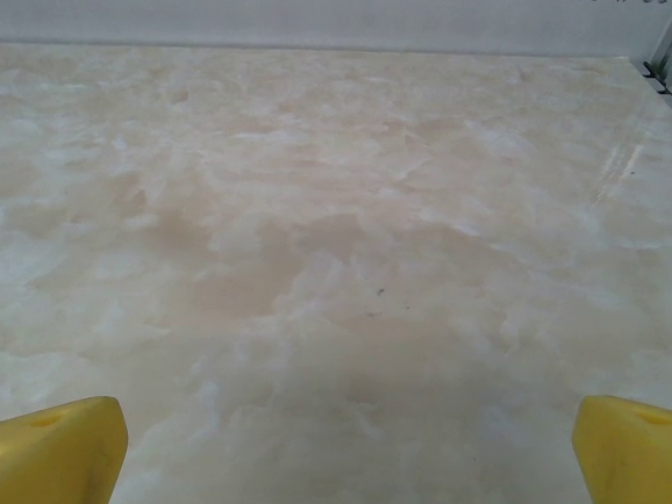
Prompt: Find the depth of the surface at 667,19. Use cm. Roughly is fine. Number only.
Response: 40

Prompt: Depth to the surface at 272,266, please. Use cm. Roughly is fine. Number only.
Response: 23

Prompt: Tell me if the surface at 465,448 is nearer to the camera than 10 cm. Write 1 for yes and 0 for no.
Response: 0

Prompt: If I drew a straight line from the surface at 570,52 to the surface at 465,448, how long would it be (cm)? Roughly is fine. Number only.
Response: 41

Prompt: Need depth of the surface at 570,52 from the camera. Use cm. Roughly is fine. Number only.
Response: 42

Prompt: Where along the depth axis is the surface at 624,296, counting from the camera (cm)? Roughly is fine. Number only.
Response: 22

